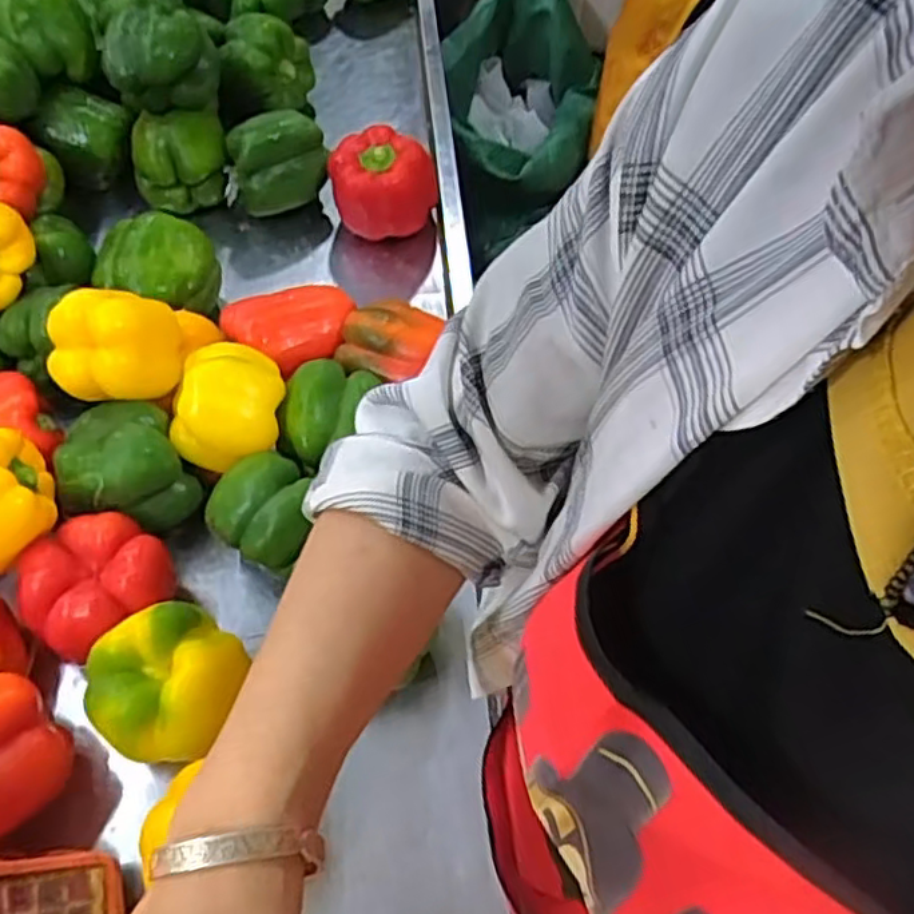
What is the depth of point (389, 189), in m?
0.754
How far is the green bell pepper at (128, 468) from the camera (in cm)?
60.3
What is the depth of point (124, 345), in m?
0.566
